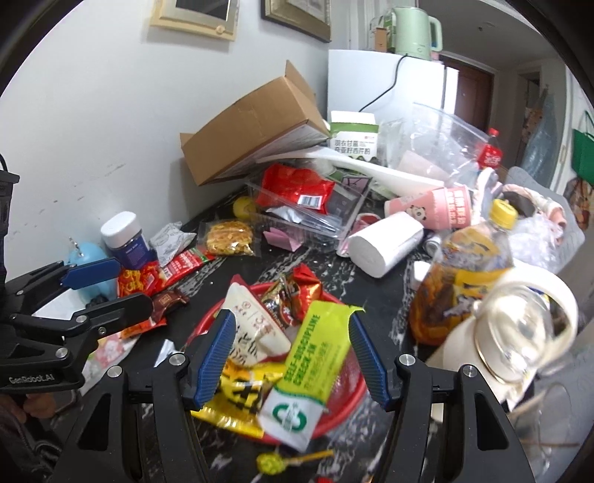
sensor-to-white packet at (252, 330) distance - 7 inches.
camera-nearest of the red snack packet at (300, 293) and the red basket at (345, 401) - The red basket.
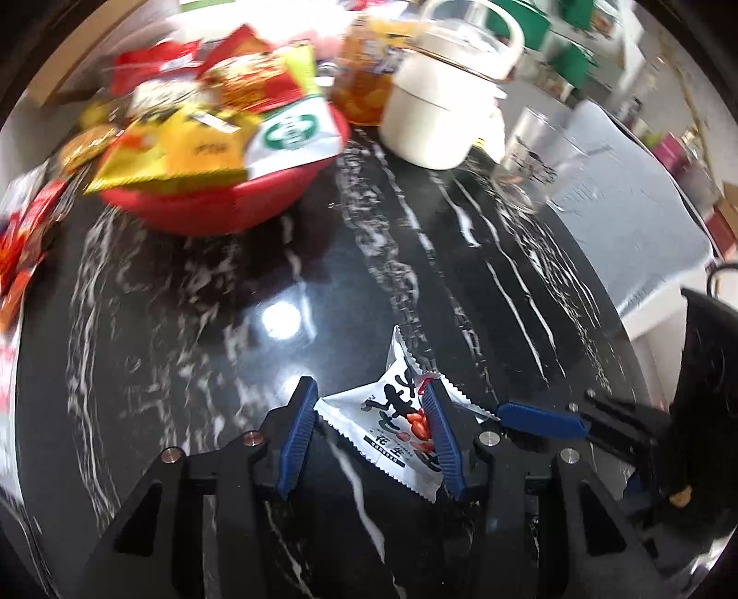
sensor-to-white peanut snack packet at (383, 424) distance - 5 inches.
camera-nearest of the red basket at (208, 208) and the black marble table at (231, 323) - The red basket.
